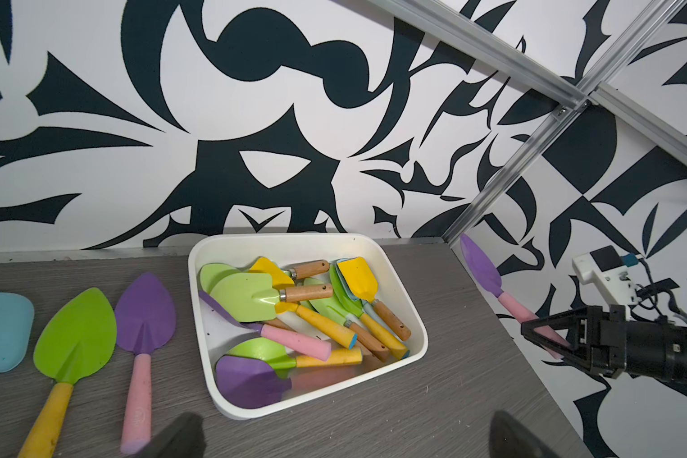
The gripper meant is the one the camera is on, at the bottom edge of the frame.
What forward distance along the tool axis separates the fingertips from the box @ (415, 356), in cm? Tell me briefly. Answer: 30.1 cm more.
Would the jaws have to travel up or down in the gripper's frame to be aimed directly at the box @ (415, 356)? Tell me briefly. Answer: The gripper should go down.
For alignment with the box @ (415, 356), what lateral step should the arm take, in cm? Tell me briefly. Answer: 12.1 cm to the right, approximately.
